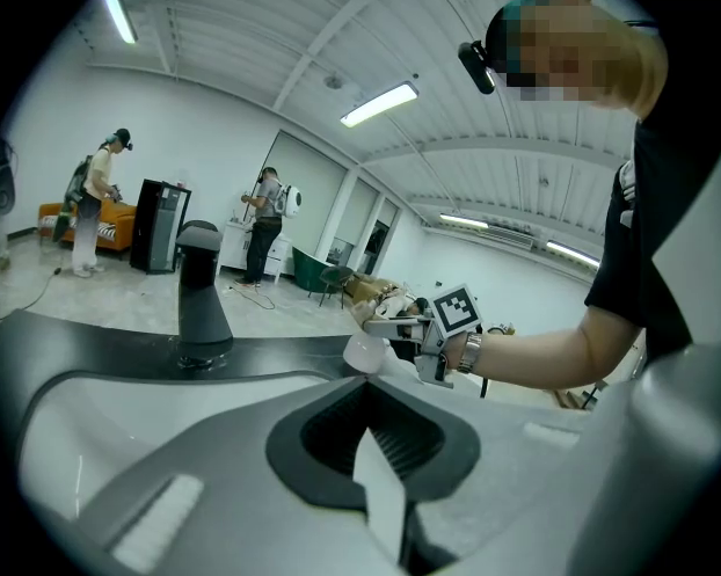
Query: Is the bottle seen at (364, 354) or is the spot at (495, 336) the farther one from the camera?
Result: The bottle seen at (364, 354)
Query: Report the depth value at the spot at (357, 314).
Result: 0.33 meters
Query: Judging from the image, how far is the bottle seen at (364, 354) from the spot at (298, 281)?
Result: 2.95 meters
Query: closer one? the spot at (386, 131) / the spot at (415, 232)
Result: The spot at (386, 131)
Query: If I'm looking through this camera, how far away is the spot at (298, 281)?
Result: 3.04 meters
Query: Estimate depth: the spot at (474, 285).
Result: 3.79 meters
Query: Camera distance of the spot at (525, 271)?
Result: 3.02 meters
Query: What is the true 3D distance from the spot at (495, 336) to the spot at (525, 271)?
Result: 4.47 meters
